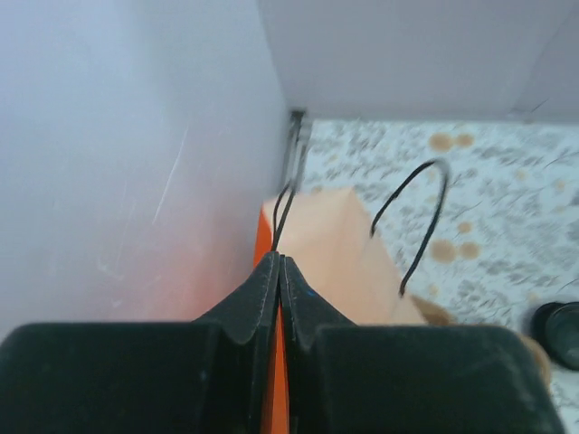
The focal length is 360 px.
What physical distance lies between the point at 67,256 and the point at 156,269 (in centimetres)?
10.1

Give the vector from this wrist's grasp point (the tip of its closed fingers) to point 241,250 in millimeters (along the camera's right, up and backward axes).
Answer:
(-59, -27, -370)

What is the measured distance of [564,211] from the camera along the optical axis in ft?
1.81

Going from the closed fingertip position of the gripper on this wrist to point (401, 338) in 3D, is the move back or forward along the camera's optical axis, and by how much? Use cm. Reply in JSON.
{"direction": "back", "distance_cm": 11.6}

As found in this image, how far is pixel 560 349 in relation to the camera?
47.3cm

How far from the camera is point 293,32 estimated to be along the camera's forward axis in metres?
0.55

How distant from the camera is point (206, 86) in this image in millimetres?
382

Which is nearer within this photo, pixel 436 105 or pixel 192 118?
pixel 192 118

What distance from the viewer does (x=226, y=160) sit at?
449 mm

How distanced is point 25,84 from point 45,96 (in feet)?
0.04

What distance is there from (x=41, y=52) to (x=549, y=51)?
2.024ft

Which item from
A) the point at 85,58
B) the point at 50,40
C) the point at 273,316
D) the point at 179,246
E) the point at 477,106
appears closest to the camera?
the point at 273,316

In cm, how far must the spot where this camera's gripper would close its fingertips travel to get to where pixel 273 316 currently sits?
6.4

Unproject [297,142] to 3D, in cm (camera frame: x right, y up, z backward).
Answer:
(3.0, 15.6, -71.1)

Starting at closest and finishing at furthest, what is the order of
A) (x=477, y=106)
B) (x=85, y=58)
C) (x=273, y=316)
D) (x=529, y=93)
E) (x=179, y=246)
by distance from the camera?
(x=273, y=316), (x=85, y=58), (x=179, y=246), (x=529, y=93), (x=477, y=106)

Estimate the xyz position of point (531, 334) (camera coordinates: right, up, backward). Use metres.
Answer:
(0.348, -0.159, -0.490)

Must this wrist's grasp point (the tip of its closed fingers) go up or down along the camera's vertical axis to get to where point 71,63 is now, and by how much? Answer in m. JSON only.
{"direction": "up", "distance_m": 0.114}

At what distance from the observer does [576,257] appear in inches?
20.65

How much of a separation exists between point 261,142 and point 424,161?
295 mm

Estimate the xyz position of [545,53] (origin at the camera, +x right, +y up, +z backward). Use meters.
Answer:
(0.378, 0.240, -0.505)

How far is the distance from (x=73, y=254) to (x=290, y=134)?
1.815ft

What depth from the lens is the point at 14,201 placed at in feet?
0.61

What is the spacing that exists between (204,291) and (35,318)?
0.22m

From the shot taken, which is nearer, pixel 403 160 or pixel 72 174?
pixel 72 174

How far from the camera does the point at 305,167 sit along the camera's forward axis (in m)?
0.67

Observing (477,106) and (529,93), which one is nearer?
(529,93)

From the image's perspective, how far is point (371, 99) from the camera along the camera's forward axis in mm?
658
